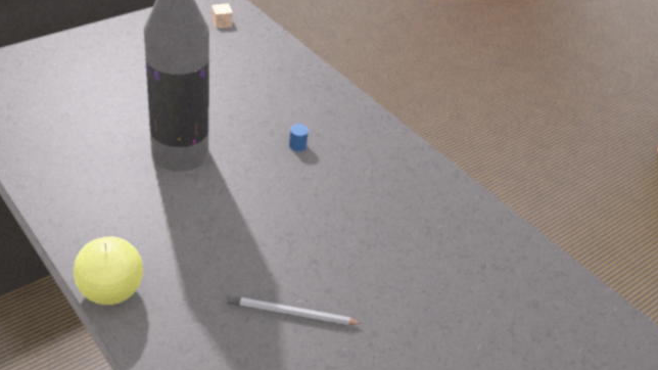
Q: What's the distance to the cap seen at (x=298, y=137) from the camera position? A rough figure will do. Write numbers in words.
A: One hundred two centimetres.
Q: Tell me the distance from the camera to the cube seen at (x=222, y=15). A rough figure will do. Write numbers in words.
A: One hundred twenty-four centimetres.
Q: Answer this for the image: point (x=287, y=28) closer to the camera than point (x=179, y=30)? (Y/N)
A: N.
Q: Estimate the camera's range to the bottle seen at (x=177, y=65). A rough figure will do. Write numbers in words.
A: Eighty-eight centimetres.
